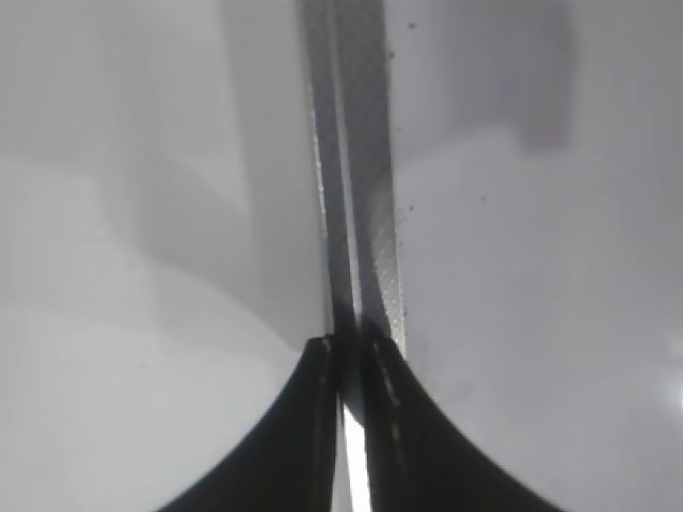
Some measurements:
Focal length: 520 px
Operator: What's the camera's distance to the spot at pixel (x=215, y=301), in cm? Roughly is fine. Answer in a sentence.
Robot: I'd say 14 cm.
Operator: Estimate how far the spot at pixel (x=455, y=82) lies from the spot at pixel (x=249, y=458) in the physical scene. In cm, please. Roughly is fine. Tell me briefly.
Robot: Somewhere around 10 cm.
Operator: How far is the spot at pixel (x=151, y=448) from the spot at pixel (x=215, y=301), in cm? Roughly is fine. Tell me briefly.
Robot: Roughly 5 cm.
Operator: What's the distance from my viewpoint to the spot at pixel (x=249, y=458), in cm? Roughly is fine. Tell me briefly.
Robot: Maybe 7 cm.
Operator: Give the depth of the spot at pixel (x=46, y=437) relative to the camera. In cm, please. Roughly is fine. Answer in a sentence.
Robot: It's roughly 14 cm from the lens.
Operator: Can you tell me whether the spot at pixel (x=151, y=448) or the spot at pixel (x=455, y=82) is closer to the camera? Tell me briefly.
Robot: the spot at pixel (x=455, y=82)
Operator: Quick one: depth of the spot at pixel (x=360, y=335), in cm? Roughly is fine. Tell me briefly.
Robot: Roughly 14 cm.
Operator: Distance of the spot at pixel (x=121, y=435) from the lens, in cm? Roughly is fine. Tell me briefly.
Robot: Close to 14 cm.
